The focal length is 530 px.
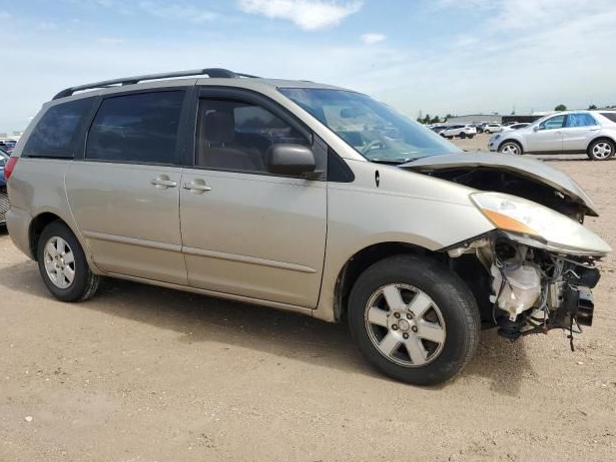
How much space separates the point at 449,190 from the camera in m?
2.98

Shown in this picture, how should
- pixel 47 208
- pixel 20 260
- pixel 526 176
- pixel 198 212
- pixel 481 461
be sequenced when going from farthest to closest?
pixel 20 260
pixel 47 208
pixel 198 212
pixel 526 176
pixel 481 461

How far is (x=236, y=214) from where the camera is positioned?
3.55 meters

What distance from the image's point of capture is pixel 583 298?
113 inches

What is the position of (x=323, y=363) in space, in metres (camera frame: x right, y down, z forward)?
(0.11, 0.88, 3.51)

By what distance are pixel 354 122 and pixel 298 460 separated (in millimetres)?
2274

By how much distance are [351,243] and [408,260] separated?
35 centimetres

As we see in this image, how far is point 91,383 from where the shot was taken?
3.32 metres

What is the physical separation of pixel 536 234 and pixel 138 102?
10.3ft

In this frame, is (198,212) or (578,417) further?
(198,212)

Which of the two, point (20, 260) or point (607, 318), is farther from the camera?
point (20, 260)

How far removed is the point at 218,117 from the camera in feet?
12.4

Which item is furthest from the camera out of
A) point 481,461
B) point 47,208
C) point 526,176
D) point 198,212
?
point 47,208

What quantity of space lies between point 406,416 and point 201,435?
3.60 ft

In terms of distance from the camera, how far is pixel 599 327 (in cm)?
385

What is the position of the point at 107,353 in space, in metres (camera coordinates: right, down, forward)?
(-1.43, 0.87, 3.75)

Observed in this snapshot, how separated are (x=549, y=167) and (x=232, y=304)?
9.11 feet

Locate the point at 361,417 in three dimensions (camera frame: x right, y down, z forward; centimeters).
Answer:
(29, 101, 286)

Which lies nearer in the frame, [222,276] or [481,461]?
[481,461]

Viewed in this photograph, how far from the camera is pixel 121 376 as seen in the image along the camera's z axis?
3394mm

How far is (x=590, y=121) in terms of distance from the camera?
16.5 m

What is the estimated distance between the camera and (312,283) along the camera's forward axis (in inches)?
133

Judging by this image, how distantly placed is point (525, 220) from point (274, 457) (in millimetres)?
1790
